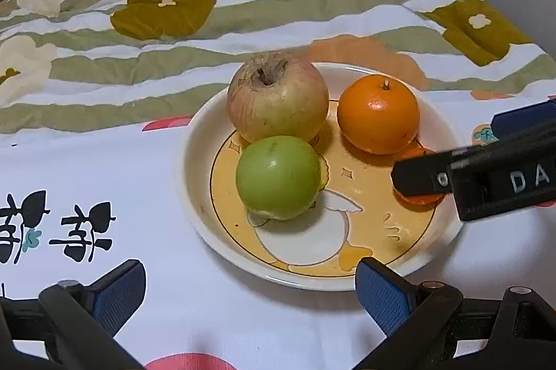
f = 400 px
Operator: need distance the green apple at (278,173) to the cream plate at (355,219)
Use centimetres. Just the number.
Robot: 6.4
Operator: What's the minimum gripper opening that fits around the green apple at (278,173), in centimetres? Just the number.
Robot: 5.1
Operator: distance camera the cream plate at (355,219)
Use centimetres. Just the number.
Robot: 25.4
